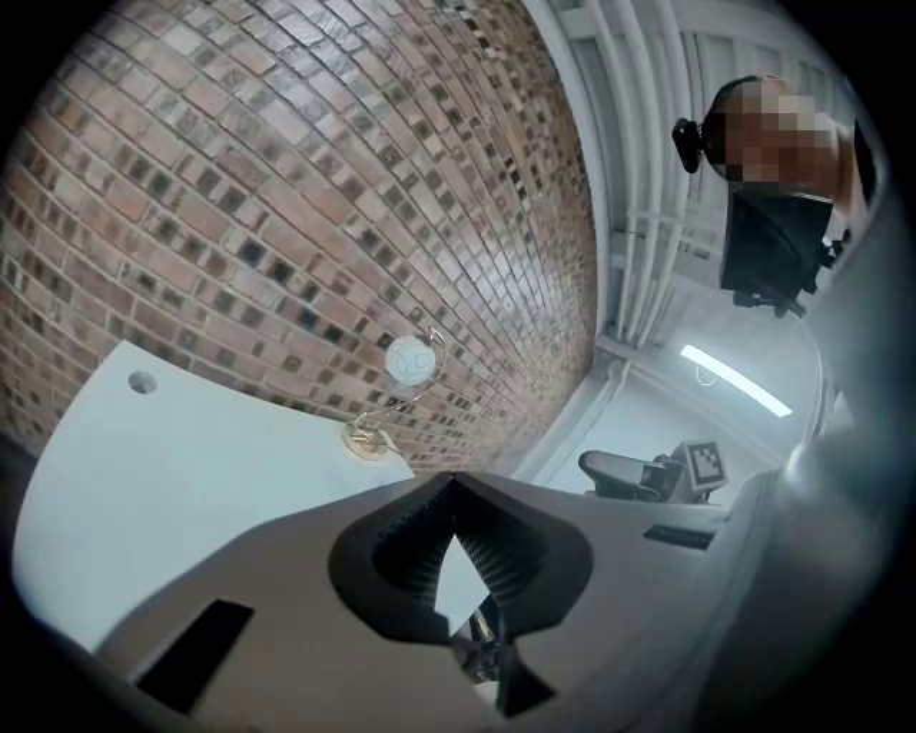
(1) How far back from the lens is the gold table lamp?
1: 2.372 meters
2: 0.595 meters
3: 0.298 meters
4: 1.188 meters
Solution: 2: 0.595 meters
